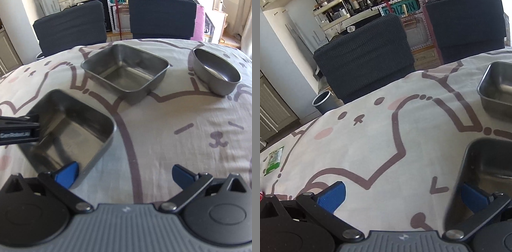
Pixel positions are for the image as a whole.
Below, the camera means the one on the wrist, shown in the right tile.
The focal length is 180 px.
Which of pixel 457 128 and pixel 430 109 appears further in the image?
pixel 430 109

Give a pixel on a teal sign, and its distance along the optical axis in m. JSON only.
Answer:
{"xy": [401, 9], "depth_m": 1.447}

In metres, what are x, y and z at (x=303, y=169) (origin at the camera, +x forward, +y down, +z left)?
(0.308, 0.082, 0.163)

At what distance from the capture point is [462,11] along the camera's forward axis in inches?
24.42

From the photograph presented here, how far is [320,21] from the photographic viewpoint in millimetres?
1565

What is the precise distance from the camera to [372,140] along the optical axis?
285 millimetres

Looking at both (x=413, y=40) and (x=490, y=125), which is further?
(x=413, y=40)

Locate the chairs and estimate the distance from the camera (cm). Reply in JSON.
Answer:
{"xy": [365, 53], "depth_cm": 68.3}

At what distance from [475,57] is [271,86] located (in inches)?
86.11

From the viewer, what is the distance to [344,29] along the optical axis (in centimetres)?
160.7

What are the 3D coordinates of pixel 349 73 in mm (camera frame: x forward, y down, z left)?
(721, -227, 157)

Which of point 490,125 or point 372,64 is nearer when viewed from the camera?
point 490,125

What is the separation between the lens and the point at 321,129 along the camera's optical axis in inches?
14.77

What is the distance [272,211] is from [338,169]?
197 millimetres

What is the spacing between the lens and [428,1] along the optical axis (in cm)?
65.3

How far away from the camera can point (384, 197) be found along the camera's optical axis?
0.205m

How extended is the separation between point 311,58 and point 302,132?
199.0 cm

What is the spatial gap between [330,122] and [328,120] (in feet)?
0.050

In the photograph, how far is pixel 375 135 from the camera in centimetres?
28.9
